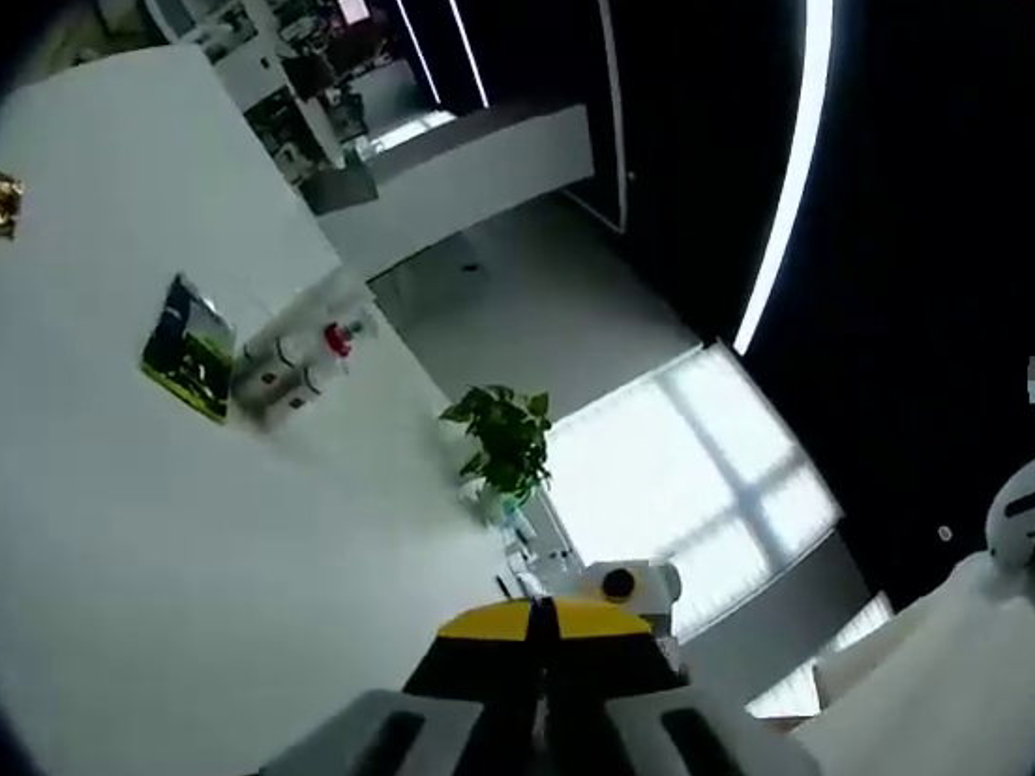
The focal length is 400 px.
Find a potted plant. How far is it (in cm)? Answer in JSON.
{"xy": [510, 424], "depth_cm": 115.9}
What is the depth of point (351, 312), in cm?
37.9
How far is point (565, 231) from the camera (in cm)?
358.0
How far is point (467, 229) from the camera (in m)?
3.758
